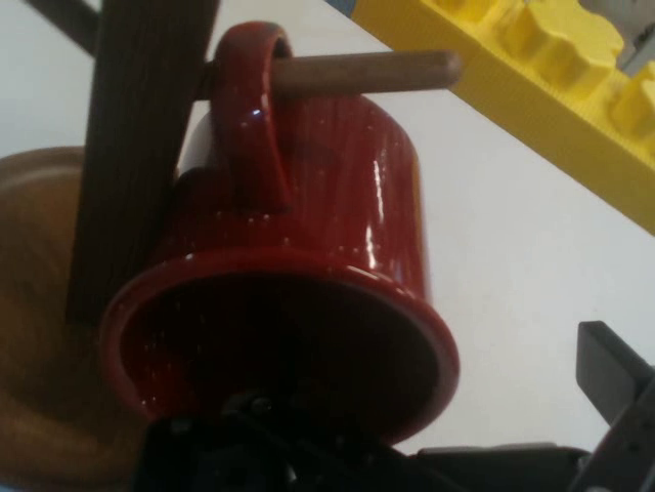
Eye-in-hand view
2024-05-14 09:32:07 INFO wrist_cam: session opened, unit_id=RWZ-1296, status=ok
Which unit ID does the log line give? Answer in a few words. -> RWZ-1296
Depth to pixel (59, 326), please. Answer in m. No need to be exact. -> 0.24
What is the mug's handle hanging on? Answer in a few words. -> A wooden peg
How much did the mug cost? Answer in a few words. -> Can't tell from the photo.
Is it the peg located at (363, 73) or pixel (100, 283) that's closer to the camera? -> peg located at (363, 73)
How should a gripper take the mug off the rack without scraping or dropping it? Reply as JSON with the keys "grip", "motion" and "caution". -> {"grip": "hold the rim or body firmly but gently", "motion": "slide the handle along the peg until it clears the free end", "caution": "keep it from knocking against the post"}
